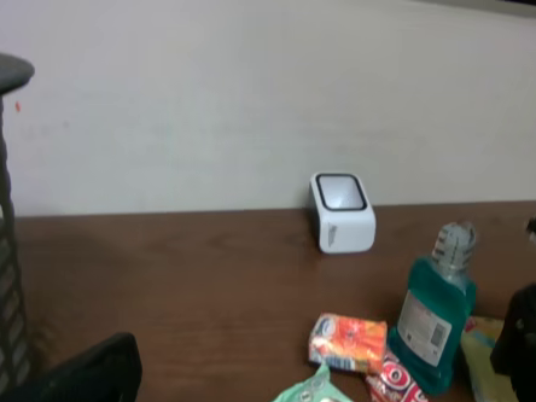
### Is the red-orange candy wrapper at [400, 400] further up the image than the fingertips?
no

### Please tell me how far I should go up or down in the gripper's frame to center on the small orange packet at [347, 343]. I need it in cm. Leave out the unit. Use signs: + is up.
-20.5

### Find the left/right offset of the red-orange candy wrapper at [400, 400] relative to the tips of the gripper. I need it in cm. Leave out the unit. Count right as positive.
7.2

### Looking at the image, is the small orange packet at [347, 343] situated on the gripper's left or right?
right

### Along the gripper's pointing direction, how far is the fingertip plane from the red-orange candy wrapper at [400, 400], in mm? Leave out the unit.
184

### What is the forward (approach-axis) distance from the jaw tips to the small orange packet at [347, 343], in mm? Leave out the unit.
217

